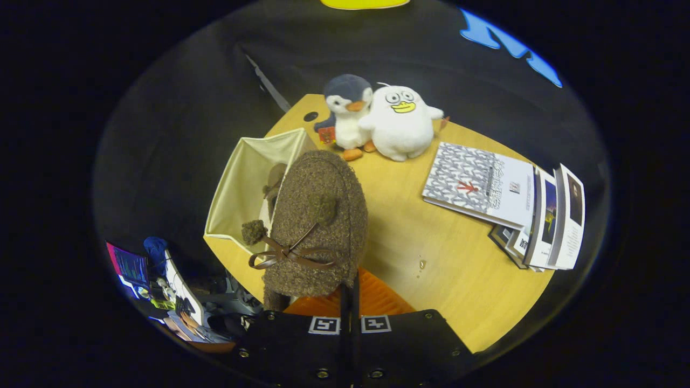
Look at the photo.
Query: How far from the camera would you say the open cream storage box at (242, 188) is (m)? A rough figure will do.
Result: about 0.38 metres
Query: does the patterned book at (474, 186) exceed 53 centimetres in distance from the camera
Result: no
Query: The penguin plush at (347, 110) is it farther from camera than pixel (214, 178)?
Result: no
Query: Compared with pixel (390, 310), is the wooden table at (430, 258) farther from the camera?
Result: yes
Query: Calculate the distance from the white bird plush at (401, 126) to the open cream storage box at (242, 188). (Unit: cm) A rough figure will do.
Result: about 39 centimetres
